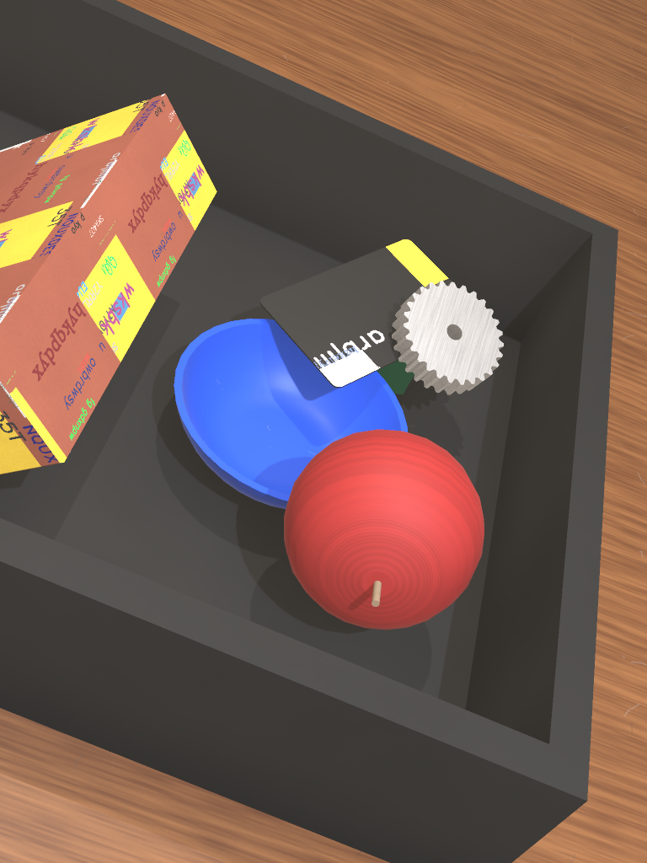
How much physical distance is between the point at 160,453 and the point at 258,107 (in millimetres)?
178

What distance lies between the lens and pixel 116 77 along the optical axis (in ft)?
1.698

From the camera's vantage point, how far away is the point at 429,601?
14.28 inches

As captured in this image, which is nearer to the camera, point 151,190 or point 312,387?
point 151,190

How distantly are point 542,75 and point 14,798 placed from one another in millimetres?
630

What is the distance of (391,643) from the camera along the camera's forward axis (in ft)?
1.363

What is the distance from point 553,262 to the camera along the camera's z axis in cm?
53.2

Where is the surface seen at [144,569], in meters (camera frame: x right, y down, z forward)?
(-0.064, 0.049, 0.399)

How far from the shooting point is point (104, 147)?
0.413 meters

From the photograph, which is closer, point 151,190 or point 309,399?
point 151,190

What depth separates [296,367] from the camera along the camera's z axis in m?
0.475

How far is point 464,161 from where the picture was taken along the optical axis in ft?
1.706

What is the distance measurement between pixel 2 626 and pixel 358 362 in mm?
191

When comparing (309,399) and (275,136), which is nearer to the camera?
(309,399)

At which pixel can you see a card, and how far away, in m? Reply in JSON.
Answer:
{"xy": [353, 310], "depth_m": 0.471}

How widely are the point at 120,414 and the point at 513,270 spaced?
0.210 m

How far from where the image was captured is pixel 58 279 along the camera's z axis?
1.162ft

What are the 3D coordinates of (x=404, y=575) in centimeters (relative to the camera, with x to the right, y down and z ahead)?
(2.6, 4.6, 35.5)
